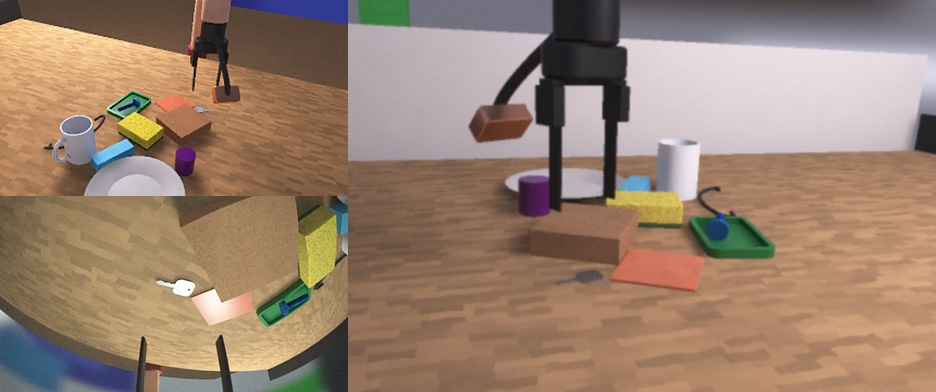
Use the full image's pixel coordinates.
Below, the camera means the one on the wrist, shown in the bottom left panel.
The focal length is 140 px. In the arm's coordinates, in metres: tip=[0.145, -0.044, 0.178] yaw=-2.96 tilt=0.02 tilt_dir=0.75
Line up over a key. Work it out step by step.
Key: at (179, 286)
Where the gripper would land: (180, 284)
Offset right in the picture ≈ 0.000 m
Offset up in the picture ≈ -0.003 m
Picture right, in the arm's axes = (cos(yaw), sin(yaw)) = (cos(-2.96), sin(-2.96)) = (-0.984, -0.181)
Picture up, in the arm's axes = (-sin(yaw), cos(yaw)) = (0.181, -0.984)
Move = offset right · picture right + offset up · picture up = 0.000 · (-0.984, -0.181) + (-0.003) · (0.181, -0.984) = (-0.001, 0.003) m
Goal = tip + move = (0.145, -0.044) + (-0.001, 0.003) = (0.144, -0.041) m
Distance to move = √((-0.001)² + 0.003²) = 0.003 m
Lined up before moving (within 0.02 m)? 0.003 < 0.02, so yes
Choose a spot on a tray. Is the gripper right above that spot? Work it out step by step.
Tray: at (275, 311)
Where the gripper would land: (180, 284)
Offset right in the picture ≈ 0.206 m
Offset up in the picture ≈ -0.068 m
Picture right, in the arm's axes = (cos(yaw), sin(yaw)) = (cos(-2.96), sin(-2.96)) = (-0.984, -0.181)
Picture up, in the arm's axes = (-sin(yaw), cos(yaw)) = (0.181, -0.984)
Move = offset right · picture right + offset up · picture up = 0.206 · (-0.984, -0.181) + (-0.068) · (0.181, -0.984) = (-0.215, 0.030) m
Goal = tip + move = (0.145, -0.044) + (-0.215, 0.030) = (-0.070, -0.014) m
Distance to move = √((-0.215)² + 0.030²) = 0.217 m
Lined up (within 0.02 m)? 0.217 ≥ 0.02, so no
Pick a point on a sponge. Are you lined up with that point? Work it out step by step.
Sponge: at (313, 246)
Where the gripper would land: (180, 284)
Offset right in the picture ≈ 0.157 m
Offset up in the picture ≈ 0.094 m
Picture right, in the arm's axes = (cos(yaw), sin(yaw)) = (cos(-2.96), sin(-2.96)) = (-0.984, -0.181)
Picture up, in the arm's axes = (-sin(yaw), cos(yaw)) = (0.181, -0.984)
Move = offset right · picture right + offset up · picture up = 0.157 · (-0.984, -0.181) + 0.094 · (0.181, -0.984) = (-0.137, -0.121) m
Goal = tip + move = (0.145, -0.044) + (-0.137, -0.121) = (0.008, -0.165) m
Distance to move = √((-0.137)² + (-0.121)²) = 0.183 m
Lined up (within 0.02 m)? 0.183 ≥ 0.02, so no
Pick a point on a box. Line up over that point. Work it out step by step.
Box: at (244, 241)
Where the gripper would land: (180, 284)
Offset right in the picture ≈ 0.055 m
Offset up in the picture ≈ 0.079 m
Picture right, in the arm's axes = (cos(yaw), sin(yaw)) = (cos(-2.96), sin(-2.96)) = (-0.984, -0.181)
Picture up, in the arm's axes = (-sin(yaw), cos(yaw)) = (0.181, -0.984)
Move = offset right · picture right + offset up · picture up = 0.055 · (-0.984, -0.181) + 0.079 · (0.181, -0.984) = (-0.040, -0.088) m
Goal = tip + move = (0.145, -0.044) + (-0.040, -0.088) = (0.105, -0.132) m
Distance to move = √((-0.040)² + (-0.088)²) = 0.097 m
Lined up before moving (within 0.02 m)? 0.097 ≥ 0.02, so no
